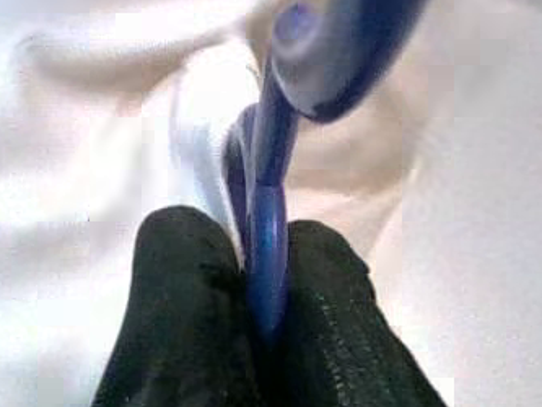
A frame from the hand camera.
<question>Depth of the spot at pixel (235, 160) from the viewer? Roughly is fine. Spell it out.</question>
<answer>Eight centimetres.</answer>
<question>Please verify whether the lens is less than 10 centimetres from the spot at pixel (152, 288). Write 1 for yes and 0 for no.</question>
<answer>1</answer>
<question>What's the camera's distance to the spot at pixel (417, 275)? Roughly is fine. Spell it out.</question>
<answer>Twenty-seven centimetres.</answer>
